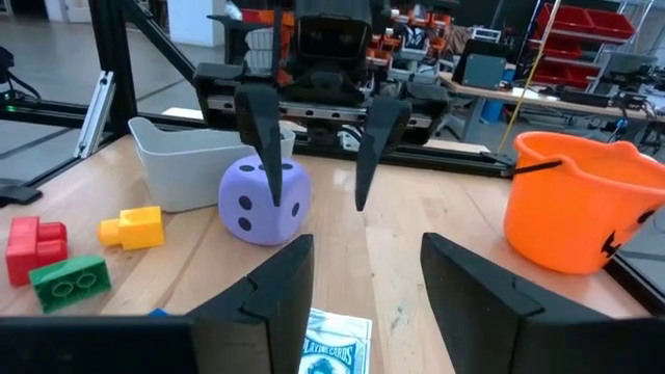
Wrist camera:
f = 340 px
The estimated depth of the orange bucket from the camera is 13.2 inches.
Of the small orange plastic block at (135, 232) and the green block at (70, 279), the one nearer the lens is the green block.
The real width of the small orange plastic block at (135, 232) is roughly 1.6 inches.
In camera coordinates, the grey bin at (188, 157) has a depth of 14.9 inches.
